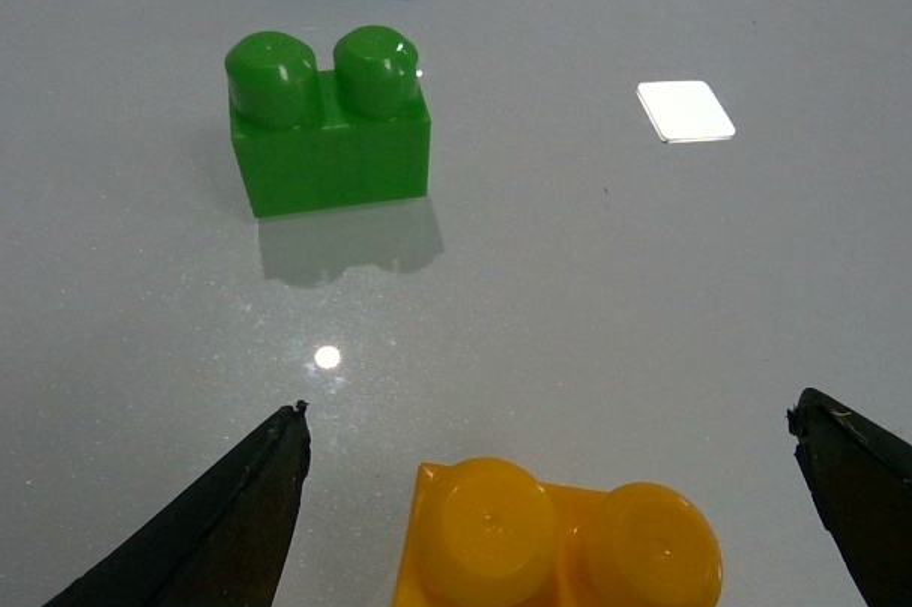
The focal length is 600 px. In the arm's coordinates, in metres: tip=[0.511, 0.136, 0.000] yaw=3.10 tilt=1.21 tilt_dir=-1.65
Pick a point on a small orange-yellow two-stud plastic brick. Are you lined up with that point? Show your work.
Small orange-yellow two-stud plastic brick: at (558, 549)
Spot straight below the gripper: (509, 448)
Offset right in the image ≈ 0.010 m
Offset up in the image ≈ -0.017 m
Image right, in the arm's axes = (cos(yaw), sin(yaw)) = (cos(3.10), sin(3.10)) = (-0.999, 0.042)
Image up, in the arm's axes = (-sin(yaw), cos(yaw)) = (-0.042, -0.999)
Move = offset right × image right + offset up × image up = 0.010 × (-0.999, 0.042) + (-0.017) × (-0.042, -0.999) = (-0.009, 0.017) m
New position = tip + move = (0.511, 0.136) + (-0.009, 0.017) = (0.502, 0.153) m
Distance to move = √((-0.009)² + 0.017²) = 0.019 m
Lined up (within 0.02 m)? 0.019 < 0.02, so yes
